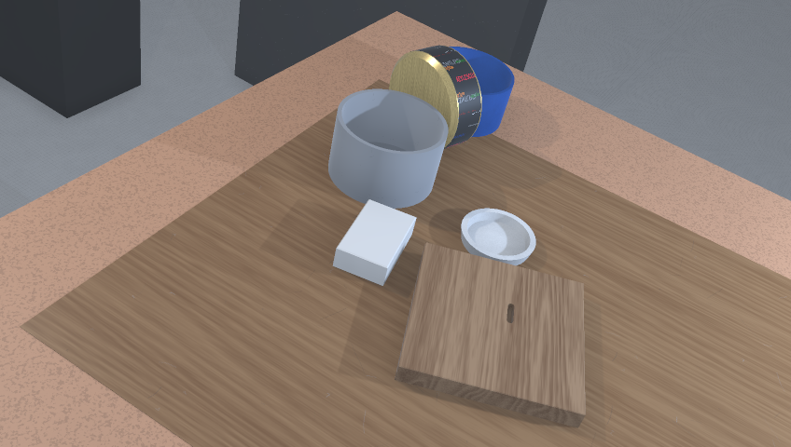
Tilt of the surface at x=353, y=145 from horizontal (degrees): 90
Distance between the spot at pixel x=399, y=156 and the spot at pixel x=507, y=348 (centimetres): 16.5
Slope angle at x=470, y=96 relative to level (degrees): 56
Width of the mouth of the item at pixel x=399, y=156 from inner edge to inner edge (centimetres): 8.1
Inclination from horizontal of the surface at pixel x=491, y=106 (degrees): 89
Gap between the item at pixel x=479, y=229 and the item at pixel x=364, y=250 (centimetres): 3.7
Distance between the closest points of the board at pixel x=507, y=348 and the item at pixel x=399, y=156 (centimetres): 5.3
